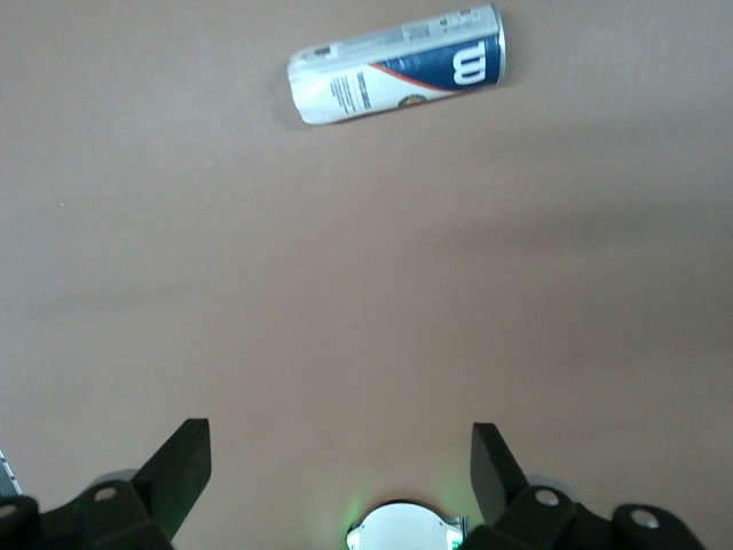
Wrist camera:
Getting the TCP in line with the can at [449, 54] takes 85 mm to the right and 252 mm up.
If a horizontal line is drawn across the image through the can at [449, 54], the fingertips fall below it.
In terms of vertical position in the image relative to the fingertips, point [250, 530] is further down.
